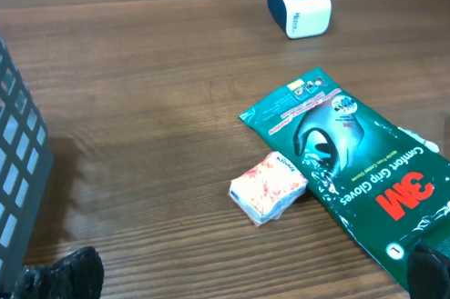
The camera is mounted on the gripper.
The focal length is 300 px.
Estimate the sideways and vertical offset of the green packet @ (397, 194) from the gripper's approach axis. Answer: Right 144 mm / down 93 mm.
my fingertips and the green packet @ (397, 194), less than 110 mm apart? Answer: No.
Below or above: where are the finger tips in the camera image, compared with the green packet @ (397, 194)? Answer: Below.
